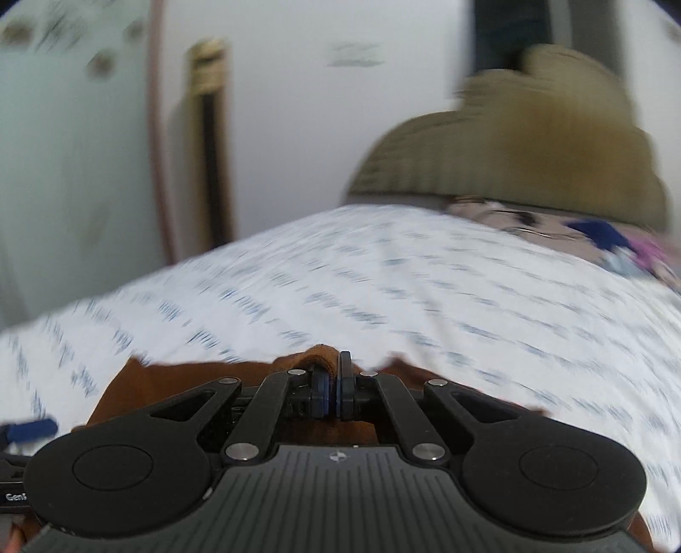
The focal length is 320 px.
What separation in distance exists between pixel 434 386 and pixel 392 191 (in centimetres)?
111.6

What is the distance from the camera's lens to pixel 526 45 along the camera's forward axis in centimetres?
88.5

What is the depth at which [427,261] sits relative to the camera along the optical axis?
0.50 meters

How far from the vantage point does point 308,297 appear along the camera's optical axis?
0.40 metres

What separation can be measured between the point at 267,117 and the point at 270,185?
0.26 metres

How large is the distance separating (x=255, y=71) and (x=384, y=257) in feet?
3.01

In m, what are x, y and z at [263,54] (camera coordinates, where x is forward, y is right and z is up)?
(0.887, -0.272, 0.830)

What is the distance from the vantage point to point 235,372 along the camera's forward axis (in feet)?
0.94

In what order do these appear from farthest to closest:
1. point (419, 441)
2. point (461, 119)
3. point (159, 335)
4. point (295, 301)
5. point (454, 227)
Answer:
point (461, 119), point (454, 227), point (295, 301), point (159, 335), point (419, 441)

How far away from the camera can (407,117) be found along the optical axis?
3.372 ft

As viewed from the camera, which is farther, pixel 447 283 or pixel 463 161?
pixel 463 161

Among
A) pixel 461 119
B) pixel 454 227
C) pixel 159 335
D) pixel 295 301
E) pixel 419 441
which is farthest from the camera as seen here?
pixel 461 119

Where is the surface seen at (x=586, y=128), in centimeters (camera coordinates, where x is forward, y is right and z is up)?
(95.7, 111.2, 70.7)

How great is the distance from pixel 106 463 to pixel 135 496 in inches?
0.48

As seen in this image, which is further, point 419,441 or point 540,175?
point 540,175

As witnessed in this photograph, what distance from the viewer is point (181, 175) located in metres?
1.08

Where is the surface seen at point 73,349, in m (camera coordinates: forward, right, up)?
(0.279, -0.327, -0.079)

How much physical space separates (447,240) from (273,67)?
890mm

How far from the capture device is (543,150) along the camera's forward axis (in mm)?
1028

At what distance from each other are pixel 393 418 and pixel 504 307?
0.40 m

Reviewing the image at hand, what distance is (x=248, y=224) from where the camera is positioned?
1.21 metres

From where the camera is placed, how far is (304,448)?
5.8 centimetres
